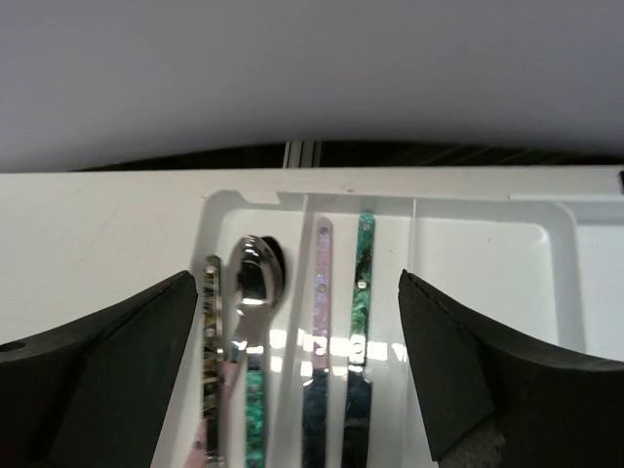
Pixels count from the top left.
quick check: the knife located at x=358, y=385 left or right of the tool tip
Options: right | left
right
